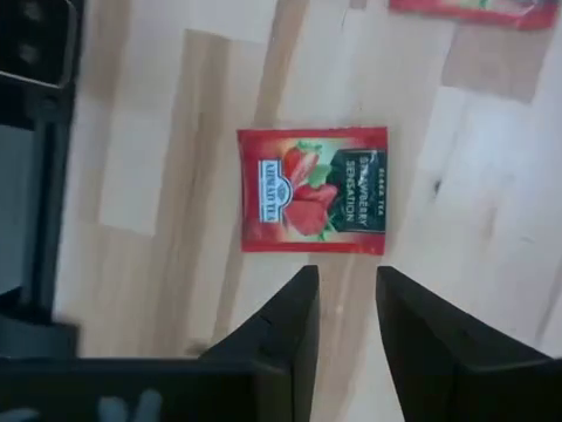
Operator: What distance is the red strawberry sachet at pixel (314, 191) from the camera at? Roughly is fine.
Robot: Looking through the camera, the red strawberry sachet at pixel (314, 191) is about 19 centimeters away.
Operator: Identify the one closer to the camera: the spot at (458, 33) or the spot at (98, 374).
Robot: Of the spot at (98, 374) and the spot at (458, 33), the one nearer the lens is the spot at (98, 374).
Operator: How far is it from the red strawberry sachet at pixel (314, 191) over to the spot at (42, 20)? Roughly is fine.
Robot: Measured point to point, the red strawberry sachet at pixel (314, 191) and the spot at (42, 20) are 15 centimeters apart.
Operator: Am I right that the spot at (522, 114) is closer to the camera than the spot at (252, 311), or not? (Y/N)
Robot: Y
Operator: distance camera the spot at (201, 216)
Roughly is fine.
Robot: The camera is separated from the spot at (201, 216) by 21 centimeters.
Operator: Estimate how far from the lens the spot at (42, 20) is. Roughly is fine.
Robot: The camera depth at the spot at (42, 20) is 18 centimeters.
